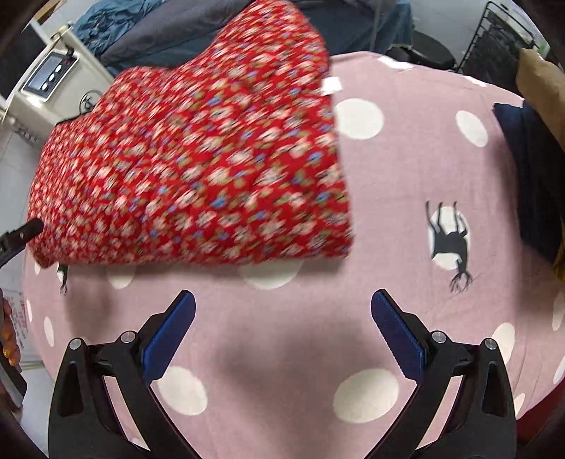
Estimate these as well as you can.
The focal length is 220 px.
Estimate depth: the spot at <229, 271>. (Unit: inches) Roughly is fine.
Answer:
8 inches
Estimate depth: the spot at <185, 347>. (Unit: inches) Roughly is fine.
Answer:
8 inches
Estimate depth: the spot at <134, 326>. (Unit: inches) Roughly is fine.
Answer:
8 inches
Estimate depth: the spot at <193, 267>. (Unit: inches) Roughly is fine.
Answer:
9 inches
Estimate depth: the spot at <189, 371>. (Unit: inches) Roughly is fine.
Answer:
8 inches
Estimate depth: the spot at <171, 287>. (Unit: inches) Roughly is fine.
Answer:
9 inches
